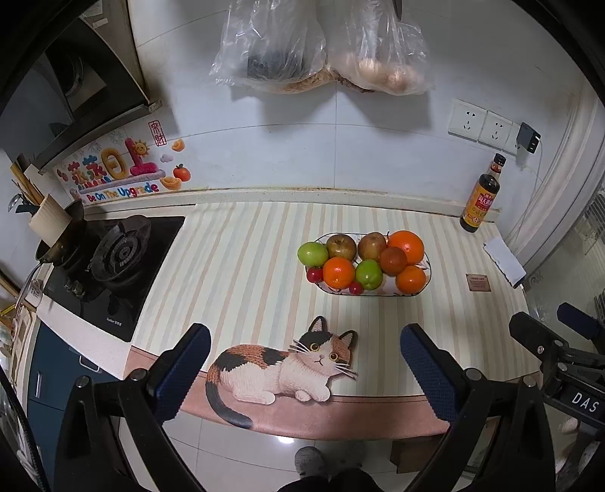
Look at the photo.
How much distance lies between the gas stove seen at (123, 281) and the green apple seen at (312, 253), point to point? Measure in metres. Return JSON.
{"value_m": 0.524}
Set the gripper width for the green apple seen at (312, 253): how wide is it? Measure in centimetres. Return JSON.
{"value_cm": 6.0}
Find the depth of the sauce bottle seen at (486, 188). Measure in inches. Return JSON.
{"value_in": 17.1}
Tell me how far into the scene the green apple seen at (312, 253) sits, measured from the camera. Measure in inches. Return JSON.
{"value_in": 17.5}
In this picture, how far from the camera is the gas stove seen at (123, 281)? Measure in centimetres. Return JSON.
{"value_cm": 49.6}
